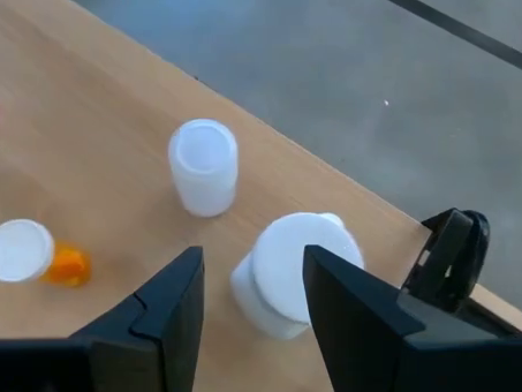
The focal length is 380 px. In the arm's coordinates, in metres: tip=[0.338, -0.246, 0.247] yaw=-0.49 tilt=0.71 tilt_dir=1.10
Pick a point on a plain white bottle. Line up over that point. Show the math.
Plain white bottle: pixel (202, 148)
Going straight down, the gripper lands at: (255, 274)
Gap right in the image ≈ -0.021 m
Gap up in the image ≈ 0.059 m
Image right, in the arm's axes = (cos(yaw), sin(yaw)) = (cos(-0.49), sin(-0.49)) = (0.882, -0.471)
Image up, in the arm's axes = (-sin(yaw), cos(yaw)) = (0.471, 0.882)
Move = gap right × image right + gap up × image up = -0.021 × (0.882, -0.471) + 0.059 × (0.471, 0.882) = (0.009, 0.062) m
Target = tip + move = (0.338, -0.246) + (0.009, 0.062) = (0.347, -0.184) m
Distance to move = √(0.009² + 0.062²) = 0.063 m
Lined up already (within 0.02 m)? 0.063 ≥ 0.02, so no
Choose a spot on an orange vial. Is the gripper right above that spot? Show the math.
Orange vial: pixel (25, 257)
Going straight down, the gripper lands at: (255, 274)
Gap right in the image ≈ -0.092 m
Gap up in the image ≈ 0.010 m
Image right, in the arm's axes = (cos(yaw), sin(yaw)) = (cos(-0.49), sin(-0.49)) = (0.882, -0.471)
Image up, in the arm's axes = (-sin(yaw), cos(yaw)) = (0.471, 0.882)
Move = gap right × image right + gap up × image up = -0.092 × (0.882, -0.471) + 0.010 × (0.471, 0.882) = (-0.076, 0.052) m
Target = tip + move = (0.338, -0.246) + (-0.076, 0.052) = (0.262, -0.194) m
Distance to move = √((-0.076)² + 0.052²) = 0.092 m
Lined up (within 0.02 m)? 0.092 ≥ 0.02, so no
